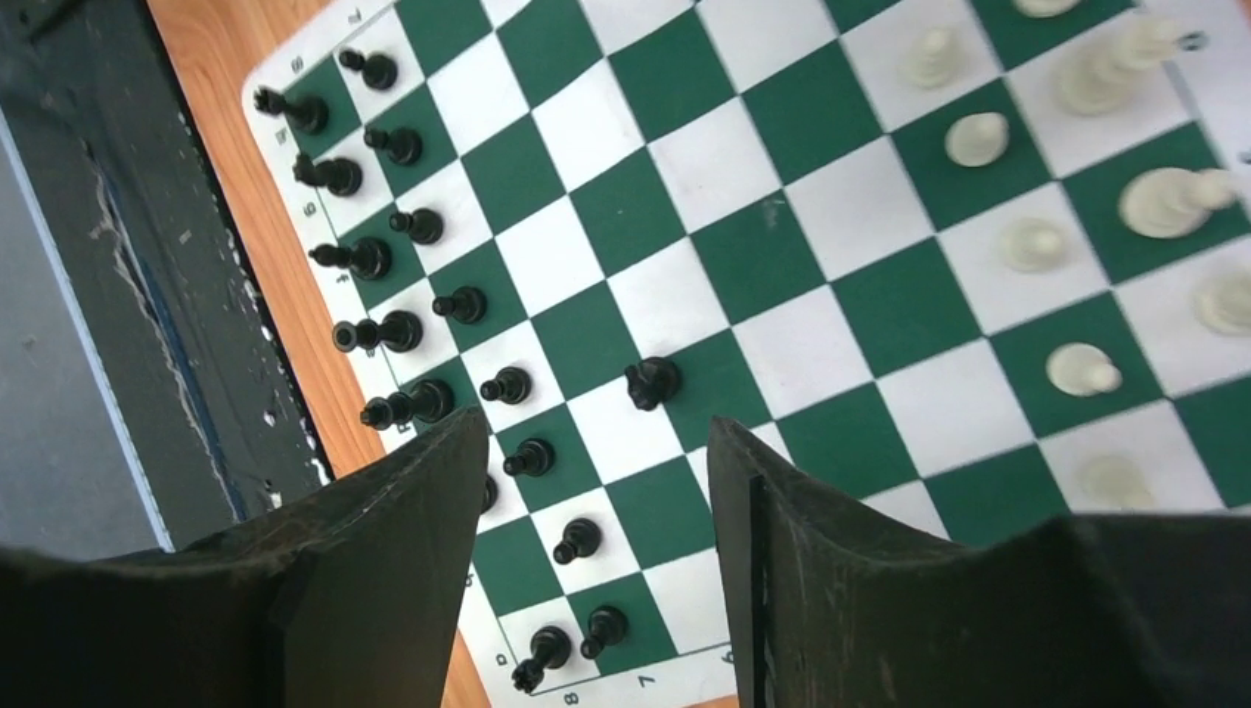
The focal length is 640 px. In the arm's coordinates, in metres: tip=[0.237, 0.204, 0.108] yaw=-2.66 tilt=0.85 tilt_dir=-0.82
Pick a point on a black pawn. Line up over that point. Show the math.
Black pawn: at (580, 539)
Where the gripper would land: (677, 382)
Gap right in the picture ≈ -0.040 m
Gap up in the picture ≈ -0.064 m
Picture right, in the arm's axes = (cos(yaw), sin(yaw)) = (cos(-2.66), sin(-2.66)) = (-0.886, -0.463)
Picture up, in the arm's axes = (-sin(yaw), cos(yaw)) = (0.463, -0.886)
Move = gap right × picture right + gap up × picture up = -0.040 × (-0.886, -0.463) + (-0.064) × (0.463, -0.886) = (0.006, 0.075) m
New position = tip + move = (0.237, 0.204) + (0.006, 0.075) = (0.243, 0.279) m
Distance to move = √(0.006² + 0.075²) = 0.075 m
Lined up already (within 0.02 m)? 0.075 ≥ 0.02, so no
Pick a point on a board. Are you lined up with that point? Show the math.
Board: at (714, 213)
Where the gripper would land: (677, 382)
Gap right in the picture ≈ 0.013 m
Gap up in the picture ≈ 0.062 m
Picture right, in the arm's axes = (cos(yaw), sin(yaw)) = (cos(-2.66), sin(-2.66)) = (-0.886, -0.463)
Picture up, in the arm's axes = (-sin(yaw), cos(yaw)) = (0.463, -0.886)
Move = gap right × picture right + gap up × picture up = 0.013 × (-0.886, -0.463) + 0.062 × (0.463, -0.886) = (0.017, -0.061) m
New position = tip + move = (0.237, 0.204) + (0.017, -0.061) = (0.254, 0.143) m
Distance to move = √(0.017² + (-0.061)²) = 0.063 m
Lined up (within 0.02 m)? 0.063 ≥ 0.02, so no
